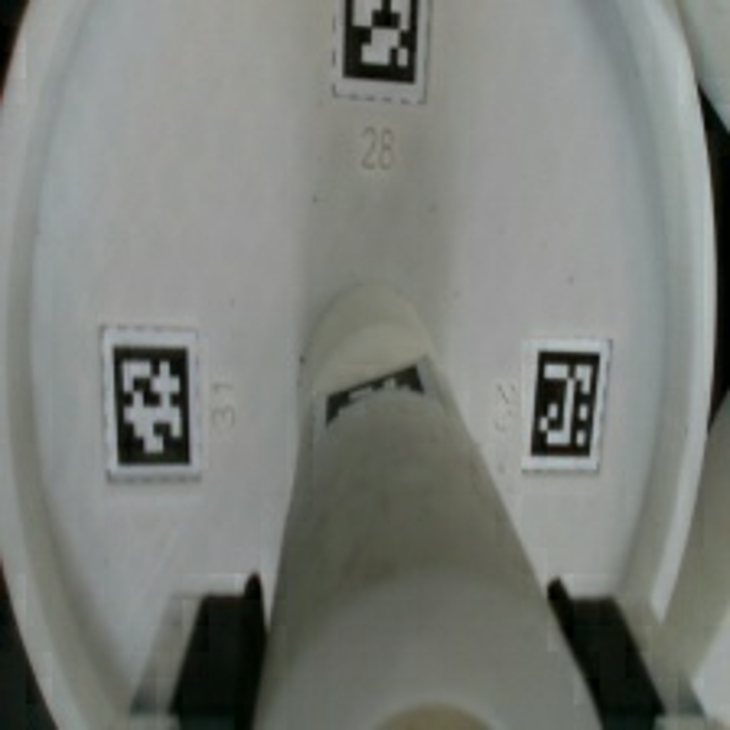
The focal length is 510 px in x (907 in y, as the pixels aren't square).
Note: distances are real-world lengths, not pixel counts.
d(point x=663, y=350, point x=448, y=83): 8.4 cm
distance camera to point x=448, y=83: 14.2 cm
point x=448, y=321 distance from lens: 15.4 cm
